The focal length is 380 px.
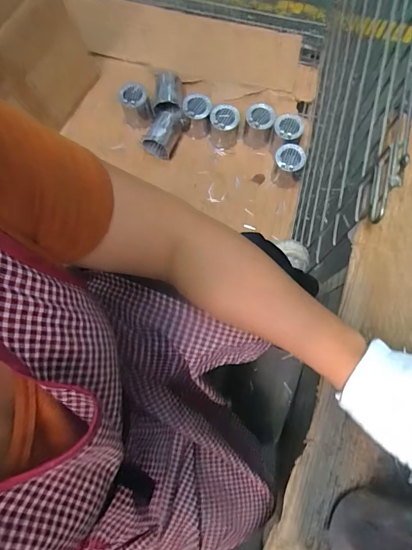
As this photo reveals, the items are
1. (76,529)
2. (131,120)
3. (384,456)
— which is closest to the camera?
(76,529)

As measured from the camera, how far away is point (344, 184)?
1.967 feet

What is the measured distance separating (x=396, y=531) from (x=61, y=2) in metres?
1.472

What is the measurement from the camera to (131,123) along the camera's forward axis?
48.77 inches

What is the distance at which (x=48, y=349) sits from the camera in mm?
282

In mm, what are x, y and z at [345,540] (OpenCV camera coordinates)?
(136, 259, 373)

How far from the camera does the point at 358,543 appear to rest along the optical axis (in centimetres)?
35.7

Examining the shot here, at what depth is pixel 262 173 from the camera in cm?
122.1

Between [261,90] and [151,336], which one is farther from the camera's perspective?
[261,90]

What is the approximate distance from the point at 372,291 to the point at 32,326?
0.372 metres

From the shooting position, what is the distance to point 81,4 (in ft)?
4.043

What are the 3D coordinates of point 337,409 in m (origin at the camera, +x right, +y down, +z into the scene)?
(0.148, 0.152, 0.433)

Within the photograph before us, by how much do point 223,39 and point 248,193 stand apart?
567 mm

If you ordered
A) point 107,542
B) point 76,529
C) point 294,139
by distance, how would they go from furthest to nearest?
point 294,139 → point 107,542 → point 76,529

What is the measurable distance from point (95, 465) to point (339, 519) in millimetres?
257

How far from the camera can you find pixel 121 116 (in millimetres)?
1433

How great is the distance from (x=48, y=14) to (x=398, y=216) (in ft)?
4.167

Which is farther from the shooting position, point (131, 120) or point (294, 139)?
point (131, 120)

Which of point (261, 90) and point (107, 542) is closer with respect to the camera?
point (107, 542)

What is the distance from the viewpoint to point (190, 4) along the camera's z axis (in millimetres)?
1316

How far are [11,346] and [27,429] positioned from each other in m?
0.063

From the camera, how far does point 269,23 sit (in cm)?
137.2

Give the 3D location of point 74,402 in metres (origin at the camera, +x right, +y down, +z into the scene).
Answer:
(-0.097, 0.095, 0.285)
